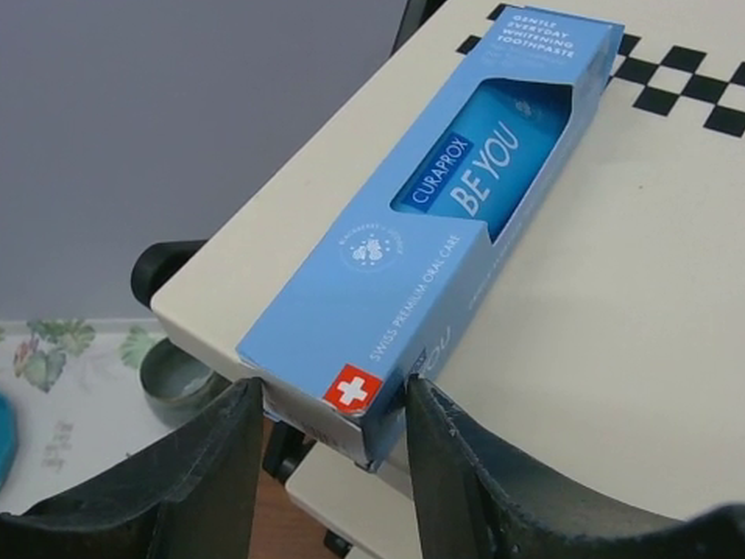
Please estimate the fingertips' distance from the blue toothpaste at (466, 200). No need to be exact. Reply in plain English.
7 centimetres.

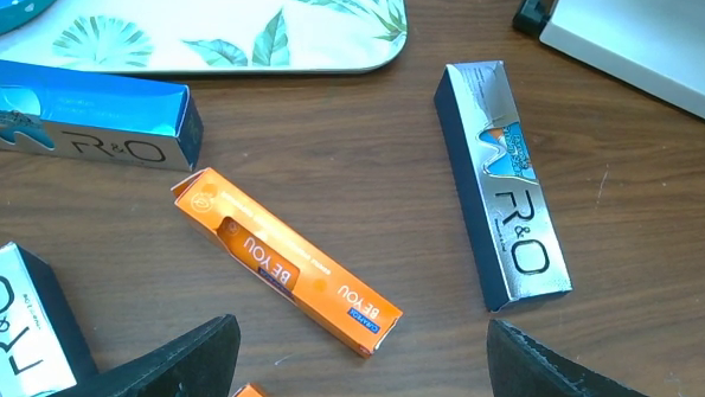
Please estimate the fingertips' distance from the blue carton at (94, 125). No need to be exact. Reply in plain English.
25 centimetres.

